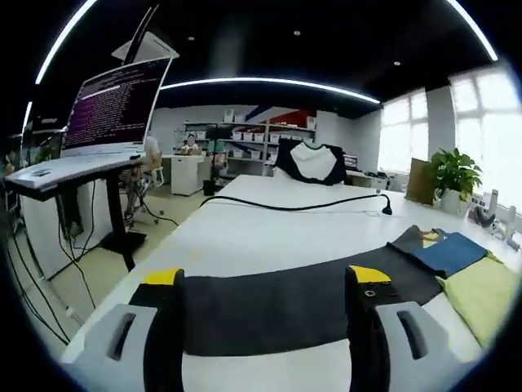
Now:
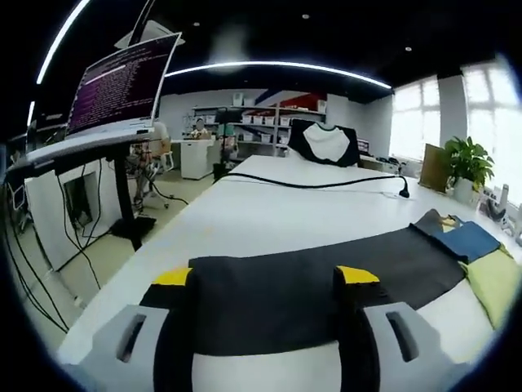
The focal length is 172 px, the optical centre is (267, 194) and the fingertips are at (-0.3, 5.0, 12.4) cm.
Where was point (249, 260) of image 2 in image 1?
[233, 279]
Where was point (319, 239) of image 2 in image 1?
[296, 261]
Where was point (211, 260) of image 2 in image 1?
[198, 279]
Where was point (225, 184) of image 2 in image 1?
[213, 207]
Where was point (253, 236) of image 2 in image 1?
[239, 257]
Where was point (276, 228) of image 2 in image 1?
[258, 251]
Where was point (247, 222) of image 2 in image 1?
[231, 245]
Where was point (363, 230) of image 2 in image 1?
[340, 251]
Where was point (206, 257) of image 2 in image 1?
[193, 277]
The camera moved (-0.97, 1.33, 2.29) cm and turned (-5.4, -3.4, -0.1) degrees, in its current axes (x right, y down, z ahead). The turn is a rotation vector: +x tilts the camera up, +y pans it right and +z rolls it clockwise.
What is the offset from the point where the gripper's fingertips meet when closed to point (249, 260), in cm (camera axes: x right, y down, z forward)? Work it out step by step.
Match in image 1: (233, 279)
Lens distortion: small
Without the rotation = (233, 279) rotated by (5.4, 3.4, 0.1) degrees = (245, 259)
Disparity in x = 245 - 249 = -4 px, too small to triangulate
Depth by eye: about 14.4 cm
Right of the camera: about -1.6 cm
Down from the camera: about 5.9 cm
Offset = (right, down, depth) - fingertips = (-1.6, 5.9, 14.4) - (-0.3, 5.0, 12.4) = (-1.3, 0.9, 2.0) cm
Between the fingers? no
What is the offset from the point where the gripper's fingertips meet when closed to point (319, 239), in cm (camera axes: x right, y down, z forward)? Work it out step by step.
Match in image 1: (296, 261)
Lens distortion: small
Without the rotation = (296, 261) rotated by (5.4, 3.4, 0.1) degrees = (305, 244)
Disparity in x = 305 - 319 = -14 px
Pixels from centre = 305 - 267 = 38 px
Depth = (focal length * move right - pixels from centre * move ahead) / disparity = (172 * (-0.97) - 38 * 2.29) / (-14) = (-166.84 - 87.02) / (-14) = -253.86 / (-14) = 18.1 cm
Right of the camera: about 5.8 cm
Down from the camera: about 5.1 cm
Offset = (right, down, depth) - fingertips = (5.8, 5.1, 18.1) - (-0.3, 5.0, 12.4) = (6.1, 0.1, 5.7) cm
Between the fingers? no
